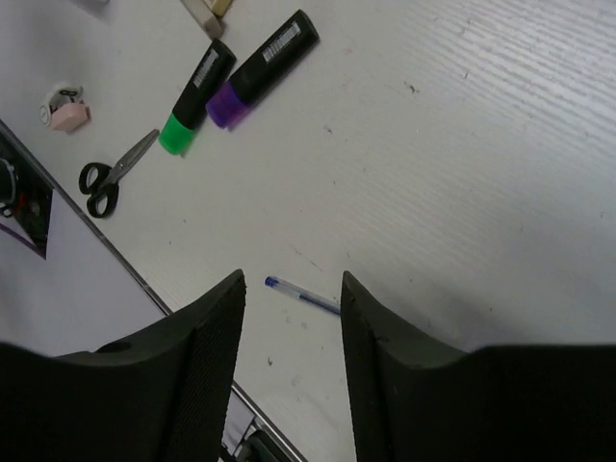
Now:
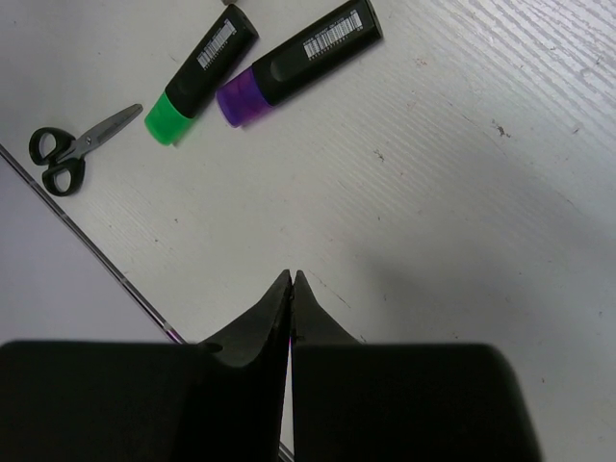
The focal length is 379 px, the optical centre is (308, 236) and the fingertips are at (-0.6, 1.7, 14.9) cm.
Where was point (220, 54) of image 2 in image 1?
[209, 75]
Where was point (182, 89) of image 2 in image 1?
[183, 105]
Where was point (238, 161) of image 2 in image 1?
[227, 158]
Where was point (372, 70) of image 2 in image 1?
[315, 66]
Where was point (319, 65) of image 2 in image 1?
[275, 67]
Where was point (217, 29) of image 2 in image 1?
[205, 57]
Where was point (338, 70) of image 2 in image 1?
[292, 70]
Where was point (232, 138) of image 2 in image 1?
[222, 140]
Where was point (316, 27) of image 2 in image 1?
[270, 40]
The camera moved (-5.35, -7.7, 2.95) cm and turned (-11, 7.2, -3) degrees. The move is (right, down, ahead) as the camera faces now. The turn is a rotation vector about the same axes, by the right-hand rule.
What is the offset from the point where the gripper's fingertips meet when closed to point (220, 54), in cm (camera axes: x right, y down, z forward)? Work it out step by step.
Same point in image 1: (209, 75)
Lens distortion: small
With the camera's turn undone = (209, 75) rotated by (11, -7.2, 3) degrees = (153, -37)
Disparity in y = -37 - 54 = -91 px
Pixels from centre = -37 - 236 = -273 px
Depth = (focal length * move down - pixels from centre * move ahead) / disparity = (379 * (-7.7) - (-273) * 2.95) / (-91) = (-2918.3 - (-805.35)) / (-91) = -2112.95 / (-91) = 23.2 cm
Right of the camera = (x - centre x) * depth / focal length = (220 - 308) * 23.2 / 379 = -5.4 cm
Down from the camera = (y - centre y) * depth / focal length = (54 - 236) * 23.2 / 379 = -11.1 cm
Offset = (right, down, depth) - fingertips = (-5.4, -11.1, 23.2) - (-0.6, 1.7, 14.9) = (-4.8, -12.8, 8.3) cm
Between the fingers? no
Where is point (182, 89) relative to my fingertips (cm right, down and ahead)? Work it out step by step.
Same point in image 1: (183, 105)
Lens distortion: small
With the camera's turn undone = (183, 105) rotated by (11, -7.2, 3) degrees = (122, -3)
Disparity in y = -3 - 89 = -92 px
Pixels from centre = -3 - 236 = -239 px
Depth = (focal length * move down - pixels from centre * move ahead) / disparity = (379 * (-7.7) - (-239) * 2.95) / (-92) = (-2918.3 - (-705.05)) / (-92) = -2213.25 / (-92) = 24.1 cm
Right of the camera: about -8.1 cm
Down from the camera: about -9.5 cm
Offset = (right, down, depth) - fingertips = (-8.1, -9.5, 24.1) - (-0.6, 1.7, 14.9) = (-7.5, -11.2, 9.2) cm
Between the fingers? no
